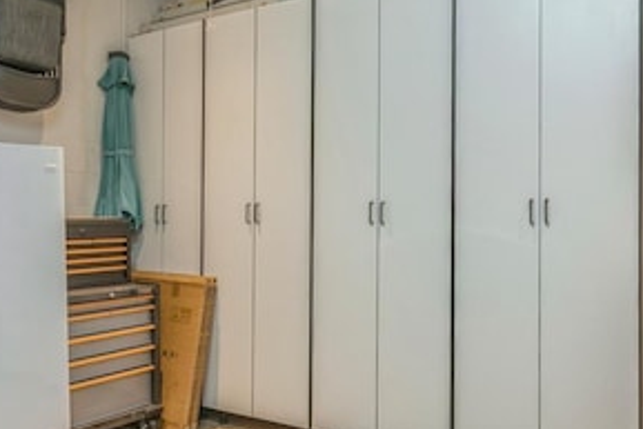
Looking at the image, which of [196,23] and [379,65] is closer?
[379,65]

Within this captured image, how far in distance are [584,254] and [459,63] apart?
96cm

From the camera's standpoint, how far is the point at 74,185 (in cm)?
404

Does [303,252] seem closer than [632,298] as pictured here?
No

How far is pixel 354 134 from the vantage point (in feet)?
11.0

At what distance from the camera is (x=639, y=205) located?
264 centimetres

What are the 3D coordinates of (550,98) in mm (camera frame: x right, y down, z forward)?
(919, -465, 2824)

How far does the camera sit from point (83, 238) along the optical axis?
3.56 m

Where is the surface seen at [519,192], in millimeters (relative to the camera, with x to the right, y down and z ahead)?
(814, -92, 2898)

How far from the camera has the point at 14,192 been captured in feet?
9.49

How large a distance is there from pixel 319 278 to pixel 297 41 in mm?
1190

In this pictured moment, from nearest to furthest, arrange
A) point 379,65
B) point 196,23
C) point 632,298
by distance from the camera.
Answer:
1. point 632,298
2. point 379,65
3. point 196,23

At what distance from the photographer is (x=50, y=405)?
2.99 m

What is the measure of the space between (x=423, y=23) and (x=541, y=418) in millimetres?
1754

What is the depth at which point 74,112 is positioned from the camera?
4.01 m

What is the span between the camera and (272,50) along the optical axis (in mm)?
3604

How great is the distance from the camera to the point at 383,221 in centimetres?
326

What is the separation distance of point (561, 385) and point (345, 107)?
5.11ft

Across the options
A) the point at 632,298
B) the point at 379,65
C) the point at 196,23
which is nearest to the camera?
the point at 632,298

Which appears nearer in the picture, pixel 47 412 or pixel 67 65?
pixel 47 412

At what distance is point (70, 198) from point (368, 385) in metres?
2.00

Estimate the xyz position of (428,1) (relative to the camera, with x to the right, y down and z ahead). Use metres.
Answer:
(0.48, -0.95, 3.13)

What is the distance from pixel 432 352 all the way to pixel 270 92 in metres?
1.53
